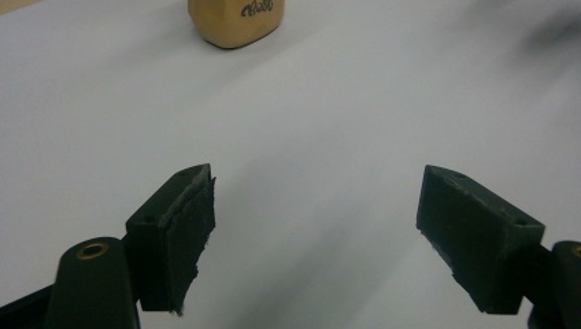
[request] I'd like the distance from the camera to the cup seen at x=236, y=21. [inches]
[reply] 9.3
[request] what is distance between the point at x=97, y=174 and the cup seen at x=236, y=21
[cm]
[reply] 15.3
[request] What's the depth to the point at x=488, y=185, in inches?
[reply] 7.7
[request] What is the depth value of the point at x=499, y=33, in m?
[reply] 0.285
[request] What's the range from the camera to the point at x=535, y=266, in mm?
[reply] 67
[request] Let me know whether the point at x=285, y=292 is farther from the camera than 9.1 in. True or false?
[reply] False.
